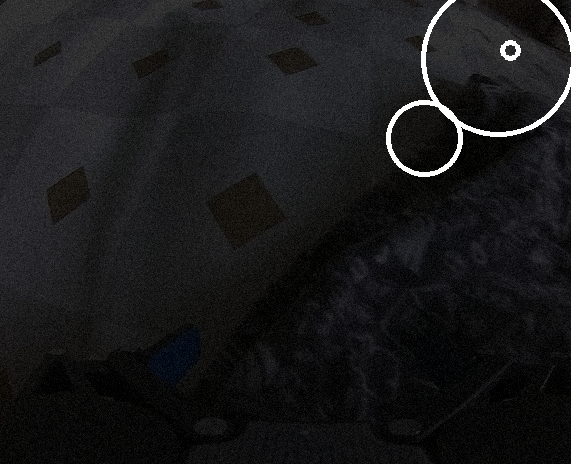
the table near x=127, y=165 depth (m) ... 0.256
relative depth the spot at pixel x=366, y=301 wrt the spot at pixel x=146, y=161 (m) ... -0.082
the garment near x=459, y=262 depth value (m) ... 0.183
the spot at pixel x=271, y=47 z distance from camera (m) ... 0.329
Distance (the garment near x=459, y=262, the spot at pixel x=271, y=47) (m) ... 0.293
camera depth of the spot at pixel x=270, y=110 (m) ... 0.276
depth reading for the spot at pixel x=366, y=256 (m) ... 0.171
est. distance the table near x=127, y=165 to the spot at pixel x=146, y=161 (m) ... 0.021
